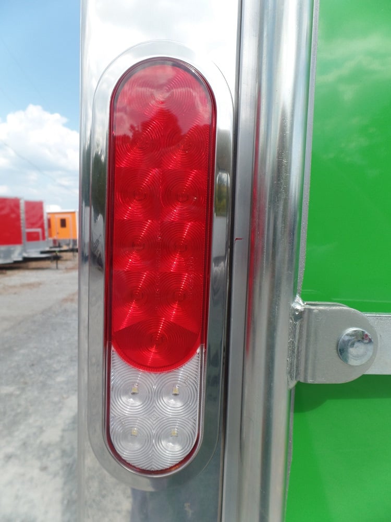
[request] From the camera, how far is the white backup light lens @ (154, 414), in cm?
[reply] 29.9 cm
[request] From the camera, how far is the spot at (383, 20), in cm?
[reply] 28.5 cm
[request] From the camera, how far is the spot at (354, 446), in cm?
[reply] 32.3 cm
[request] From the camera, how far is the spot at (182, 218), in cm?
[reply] 28.8 cm
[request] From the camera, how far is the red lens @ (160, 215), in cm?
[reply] 28.8 cm
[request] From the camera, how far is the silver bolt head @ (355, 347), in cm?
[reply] 27.5 cm
